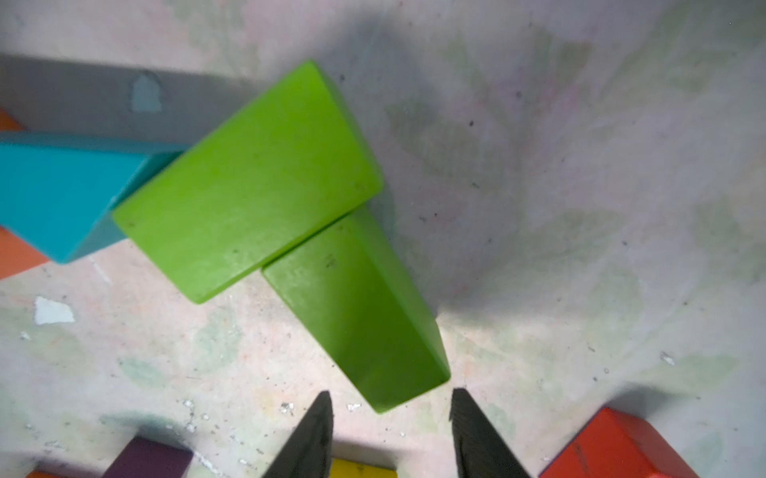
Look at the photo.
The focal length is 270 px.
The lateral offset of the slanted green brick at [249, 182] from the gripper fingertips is 0.03 m left.
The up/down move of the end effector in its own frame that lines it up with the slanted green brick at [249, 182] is 0.07 m up.
